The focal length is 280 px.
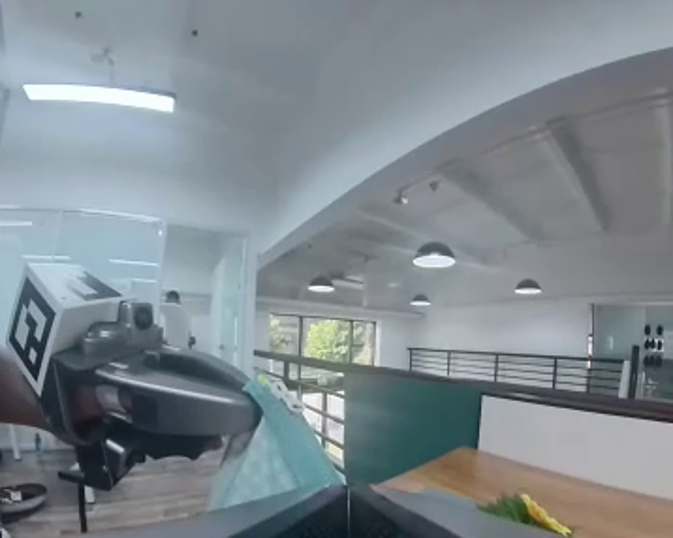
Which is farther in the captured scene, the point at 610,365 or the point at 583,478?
the point at 610,365

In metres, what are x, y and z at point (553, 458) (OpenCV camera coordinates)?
(0.652, 0.522, 0.580)

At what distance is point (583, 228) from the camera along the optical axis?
431.5 centimetres

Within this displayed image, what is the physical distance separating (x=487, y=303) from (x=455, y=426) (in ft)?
18.86

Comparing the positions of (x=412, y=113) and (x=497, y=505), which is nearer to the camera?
(x=497, y=505)

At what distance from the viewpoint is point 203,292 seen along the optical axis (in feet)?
10.48

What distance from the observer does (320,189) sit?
2.32 m

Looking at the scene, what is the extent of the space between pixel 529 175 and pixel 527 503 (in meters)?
4.27

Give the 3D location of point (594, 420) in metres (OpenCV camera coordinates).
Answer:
(0.713, 0.369, 0.525)

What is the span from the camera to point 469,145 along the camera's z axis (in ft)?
4.76

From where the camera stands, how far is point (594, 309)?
469.8 centimetres

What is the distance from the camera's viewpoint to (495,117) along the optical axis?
121.7 centimetres

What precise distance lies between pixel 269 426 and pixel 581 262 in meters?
6.68

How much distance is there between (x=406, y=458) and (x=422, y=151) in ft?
5.16

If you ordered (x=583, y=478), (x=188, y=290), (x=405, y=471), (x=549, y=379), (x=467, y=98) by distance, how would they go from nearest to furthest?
1. (x=583, y=478)
2. (x=405, y=471)
3. (x=467, y=98)
4. (x=188, y=290)
5. (x=549, y=379)

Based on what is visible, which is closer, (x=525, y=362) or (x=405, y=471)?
(x=405, y=471)

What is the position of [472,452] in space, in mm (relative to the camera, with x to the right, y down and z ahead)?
(471, 605, 767)

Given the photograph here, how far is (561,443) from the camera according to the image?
22.84 inches

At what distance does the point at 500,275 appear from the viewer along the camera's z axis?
545.3 centimetres

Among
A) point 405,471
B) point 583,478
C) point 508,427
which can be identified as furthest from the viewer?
point 405,471

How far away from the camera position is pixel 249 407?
155 millimetres

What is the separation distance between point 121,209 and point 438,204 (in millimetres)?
3983

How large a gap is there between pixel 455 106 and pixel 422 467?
1605 mm
